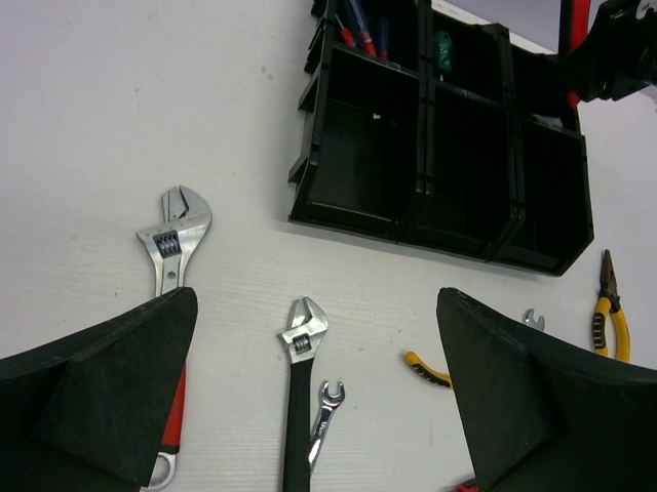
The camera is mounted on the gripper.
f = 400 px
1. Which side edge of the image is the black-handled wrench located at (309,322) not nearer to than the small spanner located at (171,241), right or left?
left
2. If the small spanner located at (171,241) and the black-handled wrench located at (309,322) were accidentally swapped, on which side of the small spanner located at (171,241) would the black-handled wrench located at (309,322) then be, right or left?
left
